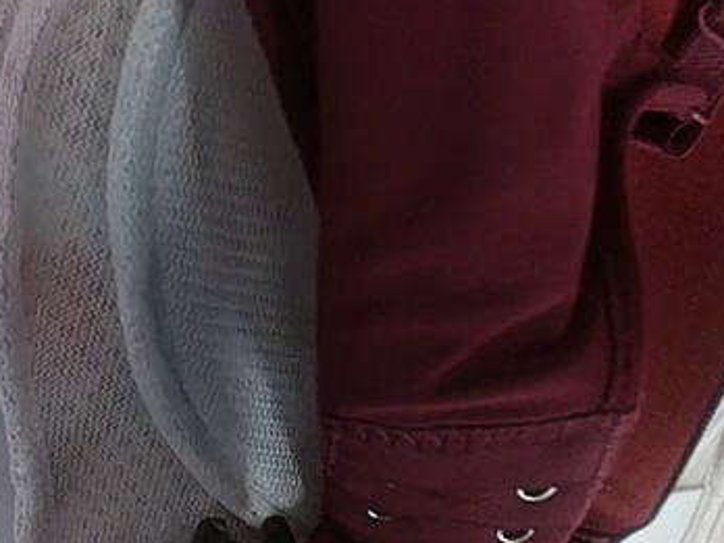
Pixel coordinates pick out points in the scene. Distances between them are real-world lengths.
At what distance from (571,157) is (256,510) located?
0.072 metres

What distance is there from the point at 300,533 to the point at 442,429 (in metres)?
0.042

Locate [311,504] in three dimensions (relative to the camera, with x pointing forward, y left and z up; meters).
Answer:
(0.109, 0.007, -0.037)

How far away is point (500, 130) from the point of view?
6.6cm

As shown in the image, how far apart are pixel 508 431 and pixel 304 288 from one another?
0.115ft

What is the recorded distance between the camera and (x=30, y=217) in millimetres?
91

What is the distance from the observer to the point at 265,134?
0.091 m

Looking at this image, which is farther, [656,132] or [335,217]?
[656,132]

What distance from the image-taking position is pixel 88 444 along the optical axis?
101 mm

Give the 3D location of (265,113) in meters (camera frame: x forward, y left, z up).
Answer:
(0.090, 0.012, 0.020)

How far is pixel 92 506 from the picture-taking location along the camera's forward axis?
10.3 cm

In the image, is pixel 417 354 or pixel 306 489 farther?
pixel 306 489

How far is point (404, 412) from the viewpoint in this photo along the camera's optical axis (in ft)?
0.258

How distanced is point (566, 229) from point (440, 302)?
1.6 centimetres

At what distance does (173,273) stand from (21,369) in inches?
1.12

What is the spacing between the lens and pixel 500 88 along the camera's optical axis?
6.5 centimetres

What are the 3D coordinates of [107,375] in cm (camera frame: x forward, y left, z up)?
(9.9, 3.7, -1.6)

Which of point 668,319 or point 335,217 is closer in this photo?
point 335,217

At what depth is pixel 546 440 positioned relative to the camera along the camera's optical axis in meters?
0.081

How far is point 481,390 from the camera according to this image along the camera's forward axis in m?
0.078

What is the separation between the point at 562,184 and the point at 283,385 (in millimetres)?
51
